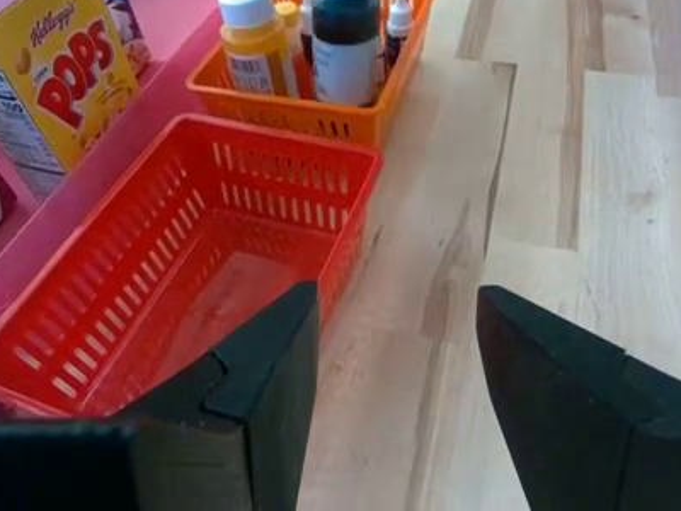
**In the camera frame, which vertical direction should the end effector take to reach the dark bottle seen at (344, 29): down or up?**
up

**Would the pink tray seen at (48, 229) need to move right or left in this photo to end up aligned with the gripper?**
right

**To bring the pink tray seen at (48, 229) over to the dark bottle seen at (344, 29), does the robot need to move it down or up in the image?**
up

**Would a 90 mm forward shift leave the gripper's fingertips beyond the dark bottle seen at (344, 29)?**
no

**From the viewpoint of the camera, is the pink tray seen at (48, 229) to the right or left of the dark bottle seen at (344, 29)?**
left

